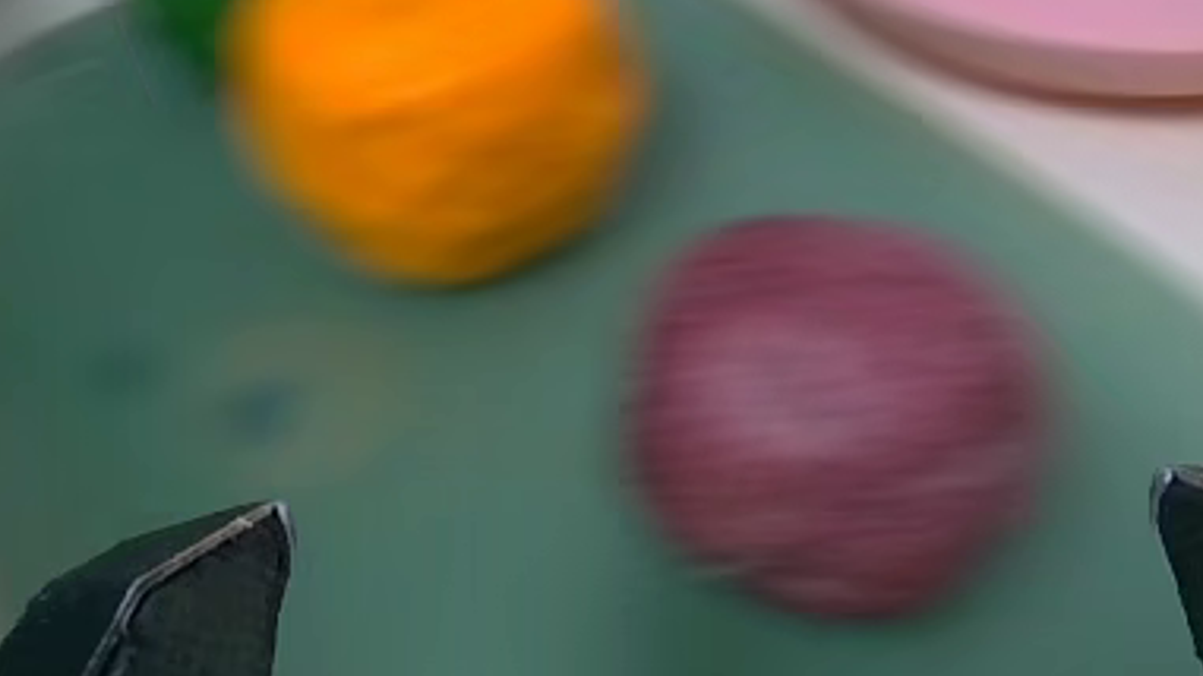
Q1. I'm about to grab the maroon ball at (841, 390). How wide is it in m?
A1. 0.058m

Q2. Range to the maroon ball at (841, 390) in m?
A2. 0.163m

